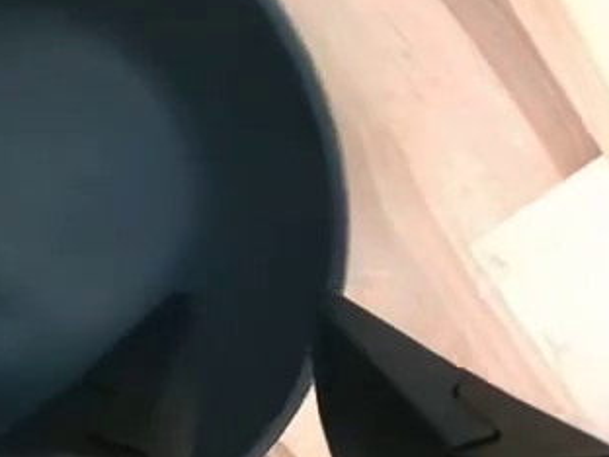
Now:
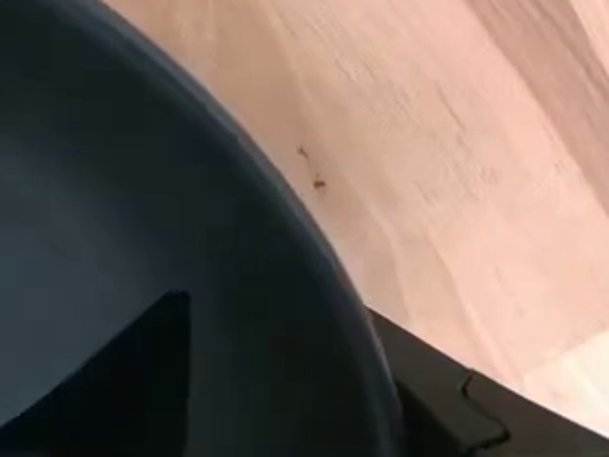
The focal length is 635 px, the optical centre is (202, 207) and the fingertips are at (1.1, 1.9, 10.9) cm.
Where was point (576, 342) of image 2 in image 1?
[509, 214]
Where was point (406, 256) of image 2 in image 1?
[375, 148]
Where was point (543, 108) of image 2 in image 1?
[466, 31]
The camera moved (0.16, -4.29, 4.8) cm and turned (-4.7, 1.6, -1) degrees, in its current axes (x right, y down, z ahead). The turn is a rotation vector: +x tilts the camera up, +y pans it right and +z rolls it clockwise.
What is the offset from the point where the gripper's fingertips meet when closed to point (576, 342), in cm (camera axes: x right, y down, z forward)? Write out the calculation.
Same point in image 1: (509, 214)
Lens distortion: small
Corrected for the turn = (509, 214) rotated by (4.7, -1.6, 1) degrees = (488, 167)
Shift in y = 167 - 342 = -175 px
Pixels from centre = 167 - 207 = -40 px
Depth = (focal length × move down - pixels from centre × move ahead) / shift = (635 × (-4.29) - (-40) × 4.8) / (-175) = (-2724.15 - (-192)) / (-175) = -2532.15 / (-175) = 14.5 cm
Right of the camera ≈ 8.7 cm
Down from the camera ≈ 3.1 cm
From the fingertips = (right, down, depth) - fingertips = (8.7, 3.1, 14.5) - (1.1, 1.9, 10.9) = (7.6, 1.2, 3.6) cm
Is that point where the fingertips would close? no
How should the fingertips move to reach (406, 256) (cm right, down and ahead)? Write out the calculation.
Same point in image 1: (375, 148)
Lens distortion: small
Corrected for the turn = (375, 148) rotated by (4.7, -1.6, 1) degrees = (359, 98)
Shift in y = 98 - 256 = -158 px
Pixels from centre = 98 - 207 = -109 px
Depth = (focal length × move down - pixels from centre × move ahead) / shift = (635 × (-4.29) - (-109) × 4.8) / (-158) = (-2724.15 - (-523.2)) / (-158) = -2200.95 / (-158) = 13.9 cm
Right of the camera = (x - centre x) × depth / focal length = (406 - 202) × 13.9 / 635 = 4.5 cm
Down from the camera = (y - centre y) × depth / focal length = (256 - 207) × 13.9 / 635 = 1.1 cm
From the fingertips = (right, down, depth) - fingertips = (4.5, 1.1, 13.9) - (1.1, 1.9, 10.9) = (3.4, -0.8, 3.0) cm
Is that point where the fingertips would close? no
